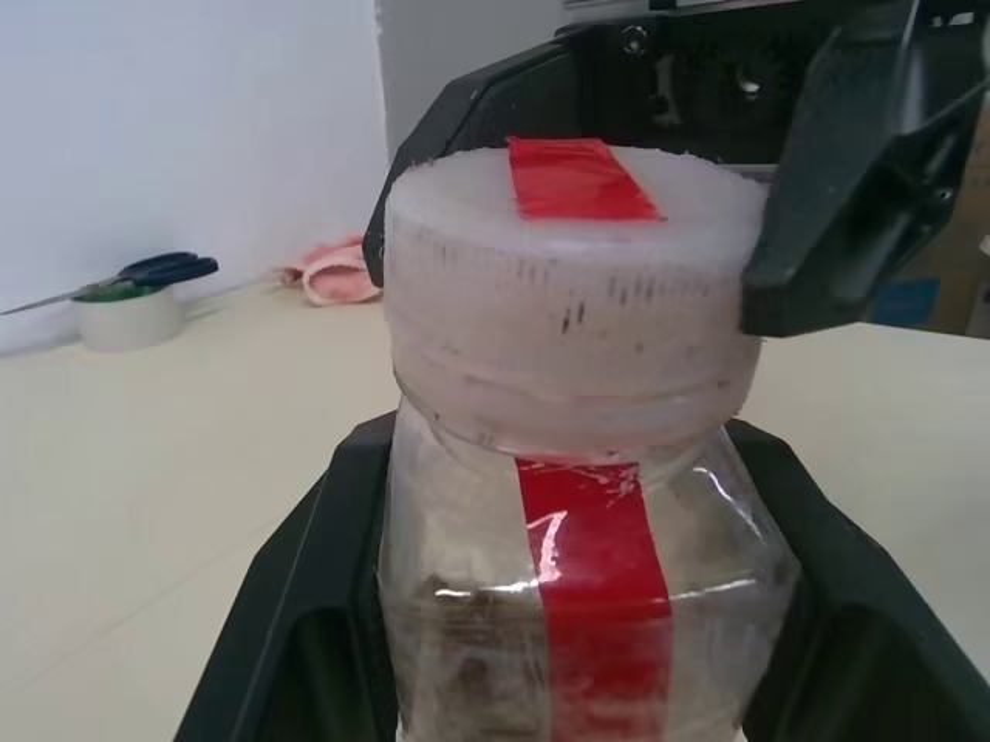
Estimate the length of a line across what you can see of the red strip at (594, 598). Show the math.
Actual size ≈ 1.1 cm
Endpoints: (543, 605), (667, 589)
Size in the image = sqrt((667 - 543)^2 + (605 - 589)^2) = 125 px
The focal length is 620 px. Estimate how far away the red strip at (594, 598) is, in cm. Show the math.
Distance from the camera = focal length * actual size / size in the image = 620 * 1.1 / 125 = 5.5 cm
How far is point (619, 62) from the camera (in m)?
0.12
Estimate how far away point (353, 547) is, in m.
0.06
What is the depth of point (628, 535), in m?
0.06
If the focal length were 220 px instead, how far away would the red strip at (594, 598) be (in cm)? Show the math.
Distance from the camera = focal length * actual size / size in the image = 220 * 1.1 / 125 = 1.9 cm
